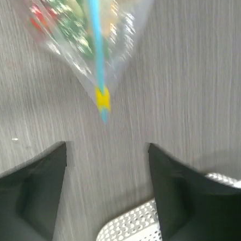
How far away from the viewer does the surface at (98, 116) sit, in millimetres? Its depth is about 352 millimetres.
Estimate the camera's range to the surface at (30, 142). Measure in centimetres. Depth: 32.4 centimetres.
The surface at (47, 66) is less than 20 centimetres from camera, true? no
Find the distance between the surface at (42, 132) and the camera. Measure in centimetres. I'd estimate 32.7 centimetres.
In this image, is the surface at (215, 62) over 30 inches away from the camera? no
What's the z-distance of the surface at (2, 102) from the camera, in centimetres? That's 29.9 centimetres.
